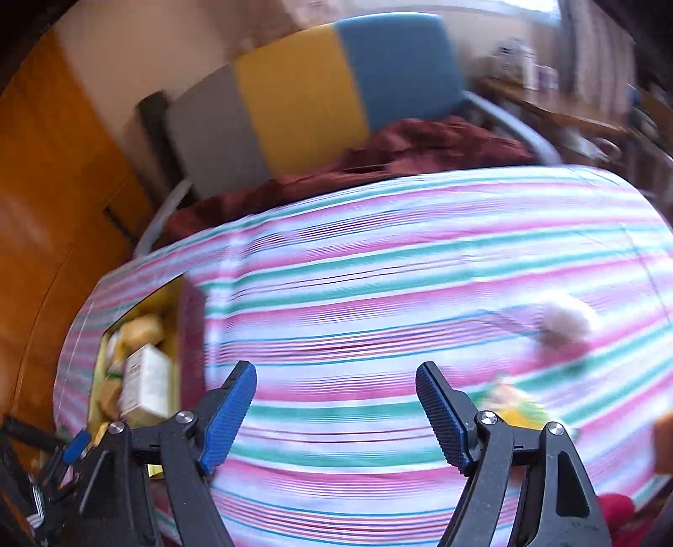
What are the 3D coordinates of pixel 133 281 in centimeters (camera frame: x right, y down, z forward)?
(-50.3, -3.3, 50.5)

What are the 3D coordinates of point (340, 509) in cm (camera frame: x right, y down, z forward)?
(0.4, 18.0, 16.2)

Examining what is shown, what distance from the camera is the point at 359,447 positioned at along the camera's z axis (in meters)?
0.192

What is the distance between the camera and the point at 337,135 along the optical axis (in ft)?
2.498

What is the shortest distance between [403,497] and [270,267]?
314mm

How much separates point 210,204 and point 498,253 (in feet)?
2.015

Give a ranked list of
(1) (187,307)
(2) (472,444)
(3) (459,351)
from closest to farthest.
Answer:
(2) (472,444) < (3) (459,351) < (1) (187,307)

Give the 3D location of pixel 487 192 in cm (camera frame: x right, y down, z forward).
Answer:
(23.0, -15.4, 31.9)

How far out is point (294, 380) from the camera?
0.807ft

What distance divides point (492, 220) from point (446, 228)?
0.231 feet

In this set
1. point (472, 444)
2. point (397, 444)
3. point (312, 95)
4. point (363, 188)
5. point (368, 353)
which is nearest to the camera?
point (472, 444)

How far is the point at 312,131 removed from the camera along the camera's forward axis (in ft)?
2.476

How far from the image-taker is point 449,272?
0.877 feet

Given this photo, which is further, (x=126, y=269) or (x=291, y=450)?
(x=126, y=269)

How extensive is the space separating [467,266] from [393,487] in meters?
0.236

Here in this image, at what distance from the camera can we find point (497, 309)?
226 mm

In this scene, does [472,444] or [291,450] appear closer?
[472,444]

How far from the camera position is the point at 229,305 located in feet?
1.115

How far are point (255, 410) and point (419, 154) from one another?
548 millimetres

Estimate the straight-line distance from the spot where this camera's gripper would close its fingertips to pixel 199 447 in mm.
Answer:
82

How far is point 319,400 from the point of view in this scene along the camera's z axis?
0.228m

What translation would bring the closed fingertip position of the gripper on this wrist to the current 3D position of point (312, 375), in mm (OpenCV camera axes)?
(-23, 43, 115)

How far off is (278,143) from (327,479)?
94.0 cm

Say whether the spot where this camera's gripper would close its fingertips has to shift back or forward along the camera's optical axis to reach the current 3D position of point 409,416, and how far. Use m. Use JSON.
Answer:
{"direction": "forward", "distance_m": 0.067}

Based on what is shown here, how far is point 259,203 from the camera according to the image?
45.9 centimetres

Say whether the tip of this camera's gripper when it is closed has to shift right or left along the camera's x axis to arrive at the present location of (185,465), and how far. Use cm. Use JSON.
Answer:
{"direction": "left", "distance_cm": 4.0}

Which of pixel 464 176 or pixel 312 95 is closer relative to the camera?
pixel 464 176
